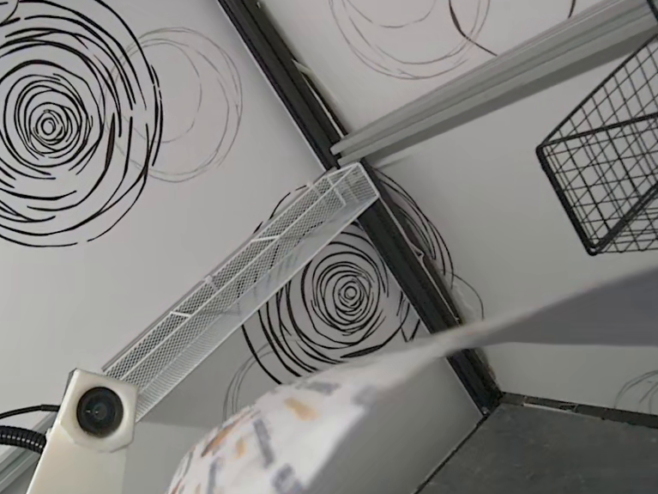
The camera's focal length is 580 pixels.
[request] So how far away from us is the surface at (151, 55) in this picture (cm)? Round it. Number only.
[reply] 77
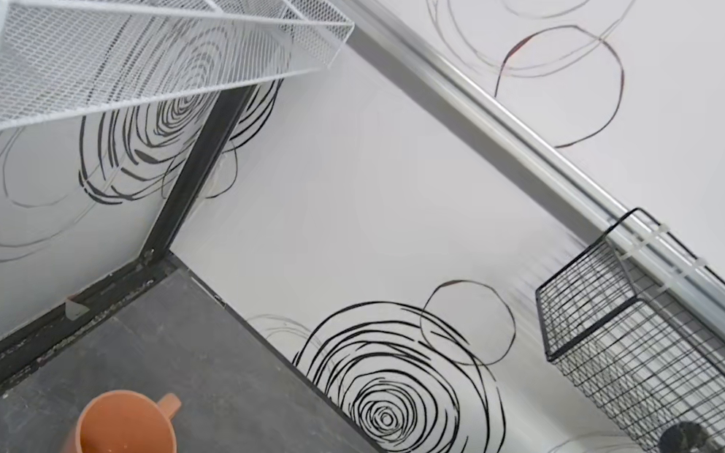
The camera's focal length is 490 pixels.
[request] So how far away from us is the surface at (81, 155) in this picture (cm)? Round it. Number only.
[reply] 41
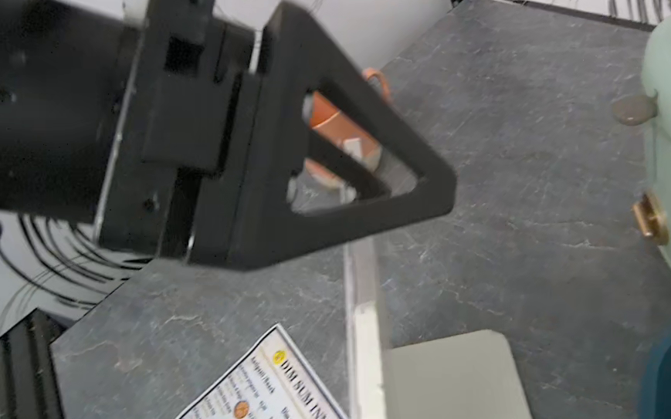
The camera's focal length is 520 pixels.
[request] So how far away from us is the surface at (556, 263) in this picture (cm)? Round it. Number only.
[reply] 41
